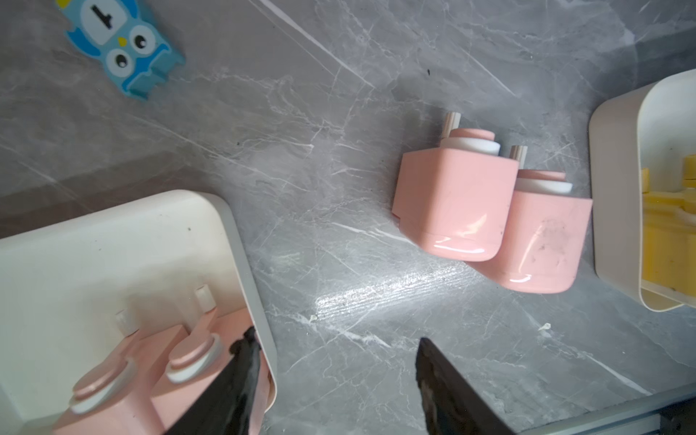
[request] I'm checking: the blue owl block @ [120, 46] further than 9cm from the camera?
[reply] yes
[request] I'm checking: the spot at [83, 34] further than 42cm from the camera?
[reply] no
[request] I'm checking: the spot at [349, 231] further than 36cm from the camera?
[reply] no
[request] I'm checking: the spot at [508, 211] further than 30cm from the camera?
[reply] no
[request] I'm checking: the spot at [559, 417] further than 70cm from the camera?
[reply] no
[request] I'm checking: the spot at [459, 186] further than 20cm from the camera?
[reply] no
